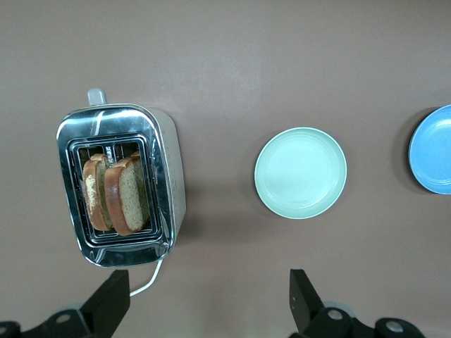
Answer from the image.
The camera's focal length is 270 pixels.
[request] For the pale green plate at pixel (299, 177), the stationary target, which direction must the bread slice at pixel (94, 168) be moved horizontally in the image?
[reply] right
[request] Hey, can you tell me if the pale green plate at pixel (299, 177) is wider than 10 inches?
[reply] No.
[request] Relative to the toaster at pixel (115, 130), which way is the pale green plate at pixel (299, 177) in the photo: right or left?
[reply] right
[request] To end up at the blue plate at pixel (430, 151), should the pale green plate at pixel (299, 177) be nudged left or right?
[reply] right
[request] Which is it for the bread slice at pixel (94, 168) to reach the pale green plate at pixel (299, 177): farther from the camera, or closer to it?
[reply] farther
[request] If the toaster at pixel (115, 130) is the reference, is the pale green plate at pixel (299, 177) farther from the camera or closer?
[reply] farther
